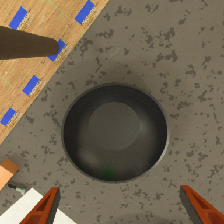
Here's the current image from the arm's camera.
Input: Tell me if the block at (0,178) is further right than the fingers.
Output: No
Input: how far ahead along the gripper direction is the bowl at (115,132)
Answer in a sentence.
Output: Projected onto the approach axis, the distance from the fingertips to the bowl at (115,132) comes to 13.3 cm.
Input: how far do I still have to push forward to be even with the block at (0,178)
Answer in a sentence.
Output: Moving straight along its axis, the tool tip reaches the level of the block at (0,178) after 11.8 cm.
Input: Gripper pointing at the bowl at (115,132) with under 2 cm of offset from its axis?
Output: Yes
